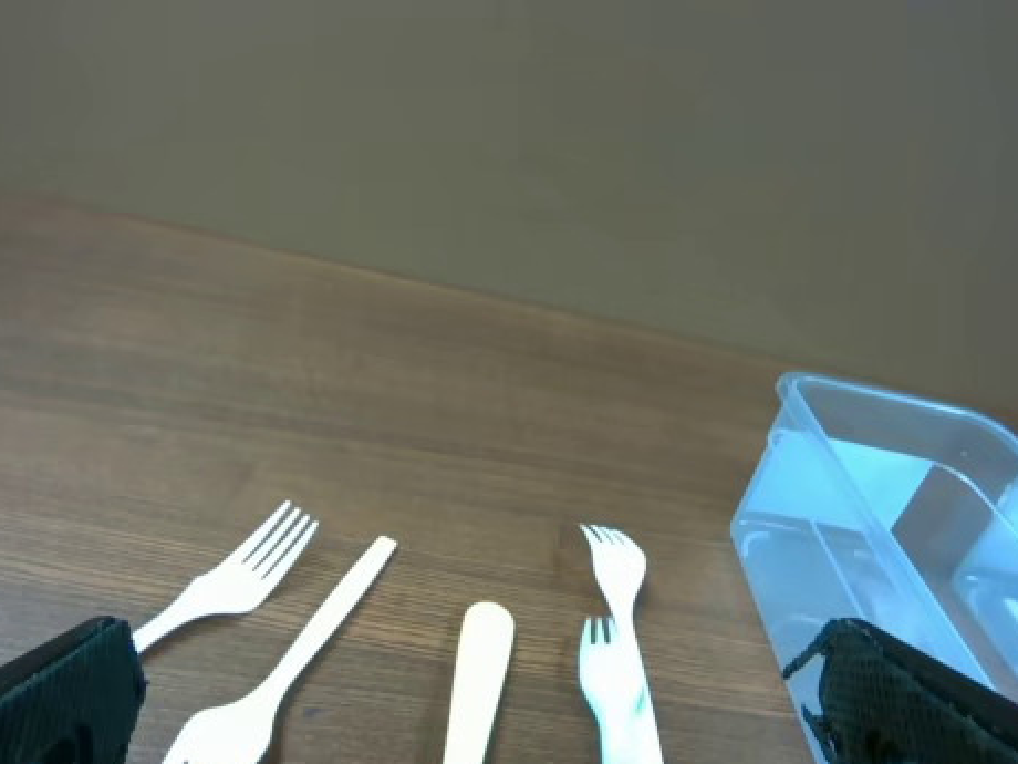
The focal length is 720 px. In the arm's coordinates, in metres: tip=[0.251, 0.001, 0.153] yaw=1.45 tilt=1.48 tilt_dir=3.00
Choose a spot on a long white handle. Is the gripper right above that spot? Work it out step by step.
Long white handle: at (346, 594)
Spot straight below the gripper: below the picture
Gap right in the picture: about -0.022 m
Gap up in the picture: about 0.157 m
Picture right, in the arm's axes = (cos(yaw), sin(yaw)) = (cos(1.45), sin(1.45)) = (0.121, 0.993)
Picture up, in the arm's axes = (-sin(yaw), cos(yaw)) = (-0.993, 0.121)
Move = gap right * picture right + gap up * picture up = -0.022 * (0.121, 0.993) + 0.157 * (-0.993, 0.121) = (-0.159, -0.003) m
New position = tip + move = (0.251, 0.001) + (-0.159, -0.003) = (0.092, -0.002) m
Length of the move = sqrt((-0.159)^2 + (-0.003)^2) = 0.159 m
Lined up (within 0.02 m)? 0.159 >= 0.02, so no
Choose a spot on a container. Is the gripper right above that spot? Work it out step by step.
Container: at (873, 534)
Spot straight below the gripper: below the picture
Gap right in the picture: about 0.179 m
Gap up in the picture: about 0.153 m
Picture right, in the arm's axes = (cos(yaw), sin(yaw)) = (cos(1.45), sin(1.45)) = (0.121, 0.993)
Picture up, in the arm's axes = (-sin(yaw), cos(yaw)) = (-0.993, 0.121)
Move = gap right * picture right + gap up * picture up = 0.179 * (0.121, 0.993) + 0.153 * (-0.993, 0.121) = (-0.130, 0.196) m
New position = tip + move = (0.251, 0.001) + (-0.130, 0.196) = (0.121, 0.197) m
Length of the move = sqrt((-0.130)^2 + 0.196^2) = 0.235 m
Lined up (within 0.02 m)? 0.235 >= 0.02, so no
